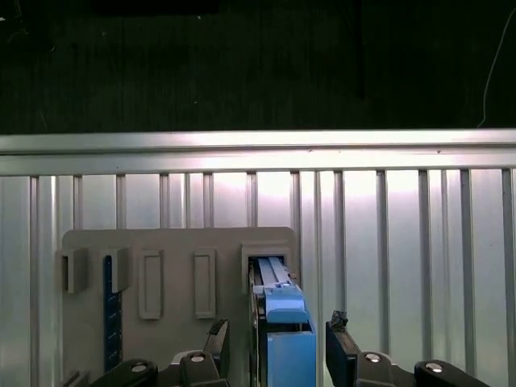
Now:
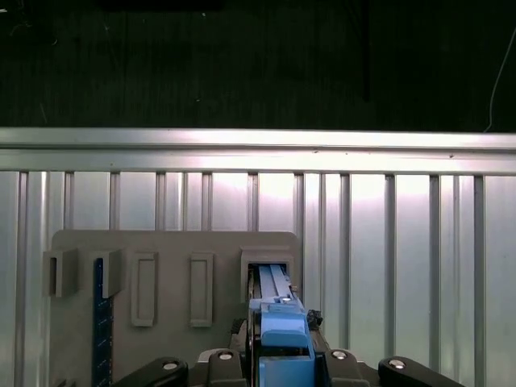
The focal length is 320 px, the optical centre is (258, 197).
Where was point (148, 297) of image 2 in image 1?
[155, 292]
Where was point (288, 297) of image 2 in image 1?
[287, 283]
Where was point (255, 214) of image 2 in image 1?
[255, 211]
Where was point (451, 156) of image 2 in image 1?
[438, 151]
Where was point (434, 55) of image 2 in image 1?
[427, 52]
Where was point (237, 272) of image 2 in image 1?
[238, 265]
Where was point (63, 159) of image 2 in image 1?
[71, 163]
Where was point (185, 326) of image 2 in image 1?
[190, 317]
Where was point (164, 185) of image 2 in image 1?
[168, 186]
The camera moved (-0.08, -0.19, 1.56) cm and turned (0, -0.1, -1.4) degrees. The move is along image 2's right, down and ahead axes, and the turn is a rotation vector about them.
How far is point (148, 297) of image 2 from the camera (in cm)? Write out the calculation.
In image 1: (155, 292)
Lens distortion: small
With the camera's turn undone = (155, 292) rotated by (0, 0.1, 1.4) degrees = (153, 289)
Parallax in y = 289 - 297 = -8 px, too small to triangulate
Depth ≈ 25.6 cm
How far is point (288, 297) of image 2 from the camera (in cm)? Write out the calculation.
In image 1: (287, 283)
Lens distortion: small
With the camera's turn undone = (287, 283) rotated by (0, 0.1, 1.4) degrees = (285, 284)
Parallax in y = 284 - 297 = -13 px
Pixels from centre = 284 - 197 = 87 px
Depth = (focal length × move down - pixels from centre × move ahead) / parallax = (320 × (-0.19) - 87 × 1.56) / (-13) = (-60.8 - 135.72) / (-13) = -196.52 / (-13) = 15.1 cm
